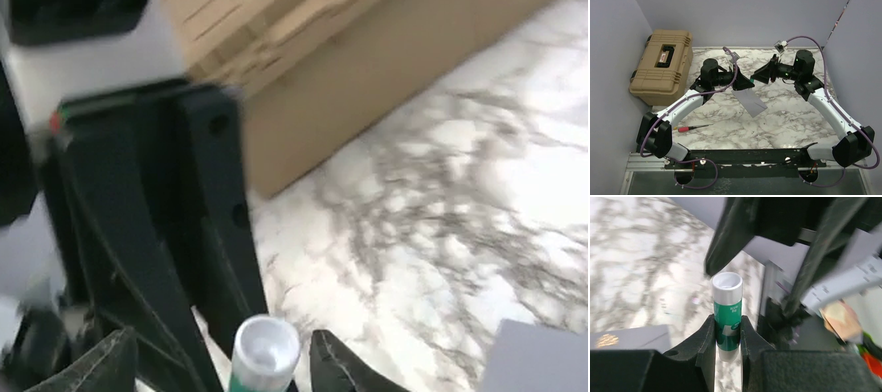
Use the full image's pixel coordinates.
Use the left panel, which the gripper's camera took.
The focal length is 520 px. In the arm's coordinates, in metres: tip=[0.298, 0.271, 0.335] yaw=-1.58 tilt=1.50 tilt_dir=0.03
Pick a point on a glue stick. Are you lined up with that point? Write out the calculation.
Glue stick: at (261, 381)
Going straight down, the gripper lands at: (236, 348)
Gap right in the image ≈ 0.003 m
Gap up in the image ≈ -0.009 m
Image right, in the arm's axes = (cos(yaw), sin(yaw)) = (cos(-1.58), sin(-1.58)) = (-0.009, -1.000)
Image up, in the arm's axes = (-sin(yaw), cos(yaw)) = (1.000, -0.009)
Move = gap right × image right + gap up × image up = 0.003 × (-0.009, -1.000) + (-0.009) × (1.000, -0.009) = (-0.009, -0.003) m
Goal = tip + move = (0.298, 0.271) + (-0.009, -0.003) = (0.289, 0.268) m
Length of the move = √((-0.009)² + (-0.003)²) = 0.009 m
Lined up (within 0.02 m)? 0.009 < 0.02, so yes
